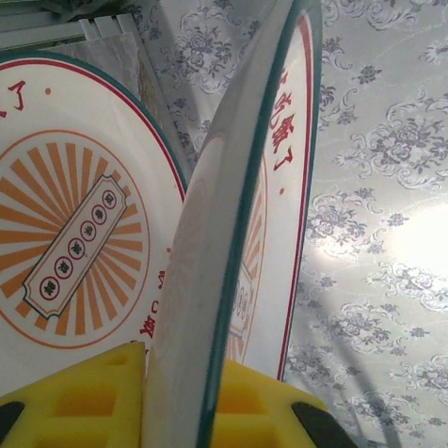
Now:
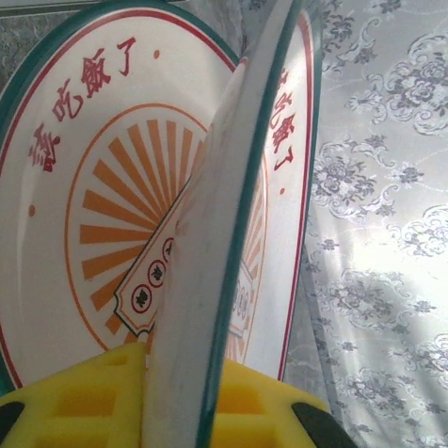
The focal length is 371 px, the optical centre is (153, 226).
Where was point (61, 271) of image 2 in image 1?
out of view
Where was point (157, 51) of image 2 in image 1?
[48, 89]
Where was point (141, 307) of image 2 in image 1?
[50, 295]
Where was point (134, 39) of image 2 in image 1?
[23, 81]
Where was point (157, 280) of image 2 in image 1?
[64, 273]
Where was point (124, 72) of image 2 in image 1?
[19, 108]
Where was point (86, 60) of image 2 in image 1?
out of view
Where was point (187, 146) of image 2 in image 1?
[88, 162]
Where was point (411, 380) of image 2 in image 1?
[330, 348]
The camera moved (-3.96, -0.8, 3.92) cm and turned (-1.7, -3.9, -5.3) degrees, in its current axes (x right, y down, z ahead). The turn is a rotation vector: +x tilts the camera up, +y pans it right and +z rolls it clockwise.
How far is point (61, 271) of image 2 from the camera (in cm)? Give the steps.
Same point in image 1: out of view, so can't triangulate
Estimated depth ≈ 13.1 cm
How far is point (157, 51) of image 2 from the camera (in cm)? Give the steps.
Same point in image 1: (48, 89)
Lens distortion: small
Without the rotation = (48, 89) rotated by (1.7, 3.9, 5.3) degrees = (87, 71)
Shift in x = 87 - 157 = -70 px
Pixels from centre = 87 - 153 = -66 px
Depth = (focal length * move right - pixels from centre * move ahead) / shift = (371 * (-3.96) - (-66) * 3.92) / (-70) = (-1469.16 - (-258.72)) / (-70) = -1210.44 / (-70) = 17.3 cm
